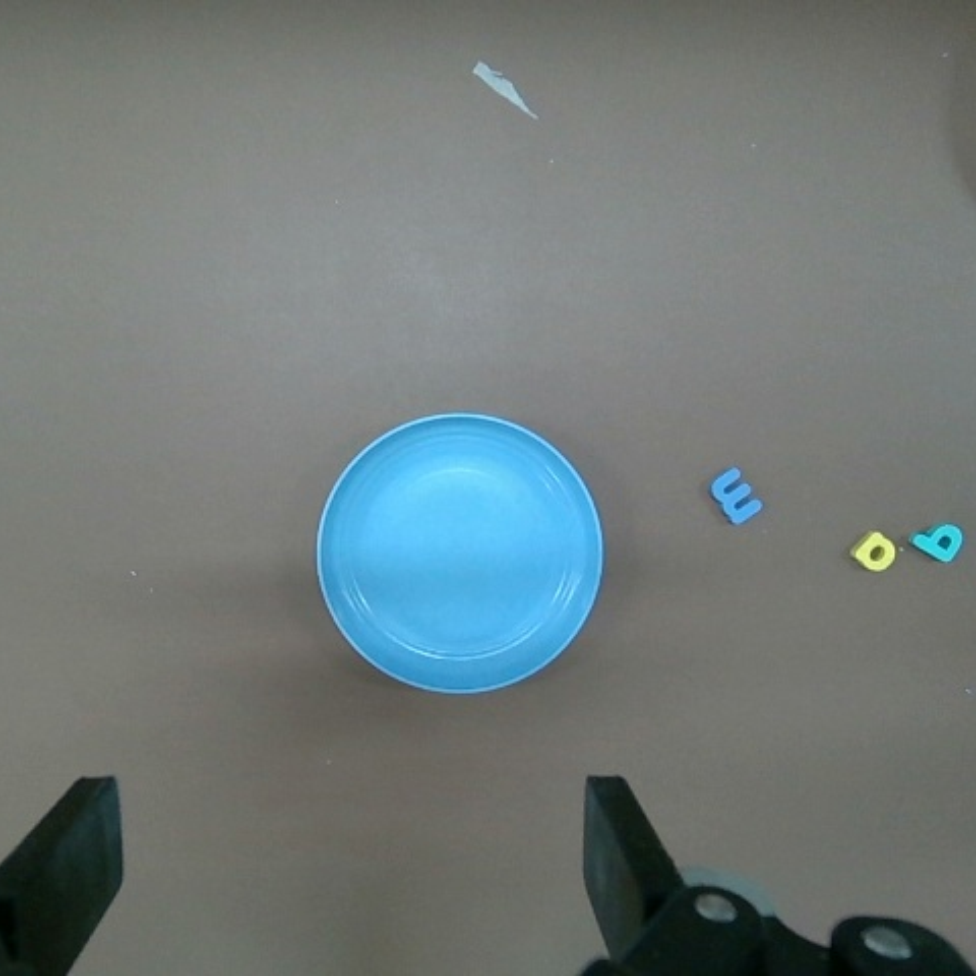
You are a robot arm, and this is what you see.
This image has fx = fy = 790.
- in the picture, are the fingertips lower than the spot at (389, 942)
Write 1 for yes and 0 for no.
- 0
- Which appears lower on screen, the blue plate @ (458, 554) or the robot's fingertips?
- the robot's fingertips
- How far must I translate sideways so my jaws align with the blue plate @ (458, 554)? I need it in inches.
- right 2in
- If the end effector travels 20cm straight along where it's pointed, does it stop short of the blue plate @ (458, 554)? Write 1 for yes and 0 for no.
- 1
